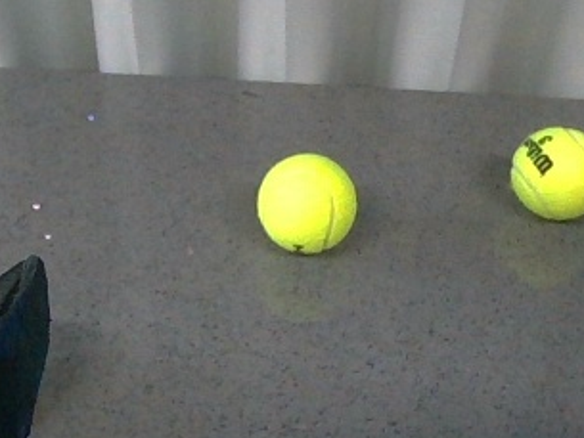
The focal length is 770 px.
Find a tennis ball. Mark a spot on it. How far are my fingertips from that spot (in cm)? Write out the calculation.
Where the fingertips would meet: at (351, 292), depth ~ 10.2 cm
Tennis ball: at (309, 197), depth ~ 49.7 cm
Forward = object depth - fingertip depth = 49.7 - 10.2 = 39.5 cm
Right of the fingertips ~ 0.7 cm
Down from the fingertips ~ 2.1 cm
Distance = sqrt(forward**2 + right**2 + down**2) = sqrt(39.5**2 + 0.7**2 + 2.1**2) = 39.6 cm
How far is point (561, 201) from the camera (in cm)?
54.3
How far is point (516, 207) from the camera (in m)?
0.588
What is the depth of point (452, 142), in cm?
66.9
